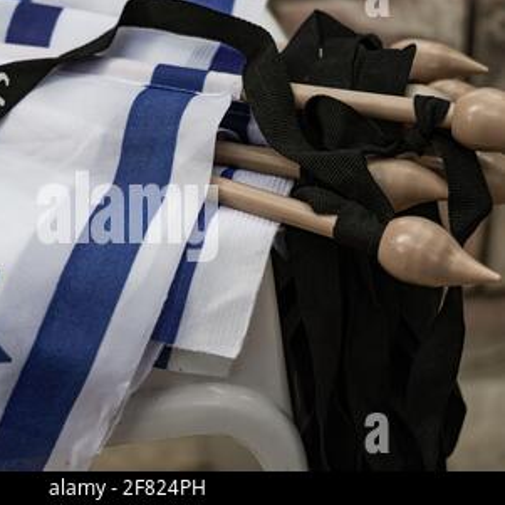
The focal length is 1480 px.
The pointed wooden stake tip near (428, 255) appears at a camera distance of 837 mm.
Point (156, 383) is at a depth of 916 mm.
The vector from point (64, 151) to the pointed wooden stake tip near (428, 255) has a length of 238 mm.
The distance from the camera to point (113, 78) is 963 mm.
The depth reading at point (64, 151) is 928 mm.
